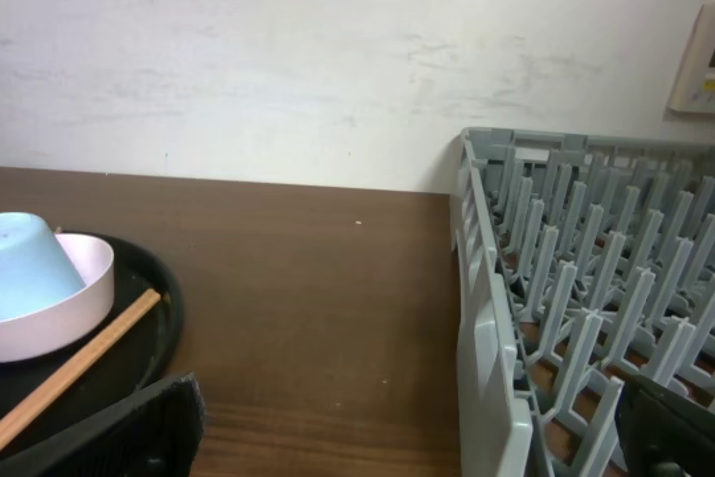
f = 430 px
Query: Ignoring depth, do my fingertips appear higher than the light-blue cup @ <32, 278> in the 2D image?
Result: No.
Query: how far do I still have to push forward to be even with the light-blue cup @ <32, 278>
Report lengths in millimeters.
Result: About 190 mm, forward only.
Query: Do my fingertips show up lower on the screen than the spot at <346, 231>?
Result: Yes.
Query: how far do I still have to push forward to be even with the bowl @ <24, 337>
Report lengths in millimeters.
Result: About 167 mm, forward only.
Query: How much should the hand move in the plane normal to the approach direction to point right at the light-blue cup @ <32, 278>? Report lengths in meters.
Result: Move the gripper 0.267 m to the left and 0.082 m down.
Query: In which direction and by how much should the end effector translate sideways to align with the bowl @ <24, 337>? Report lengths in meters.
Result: Roughly 0.266 m to the left.
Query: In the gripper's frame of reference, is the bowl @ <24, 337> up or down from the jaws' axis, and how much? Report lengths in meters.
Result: In the tool frame, the vertical correction needed to align with the bowl @ <24, 337> is 0.116 m down.
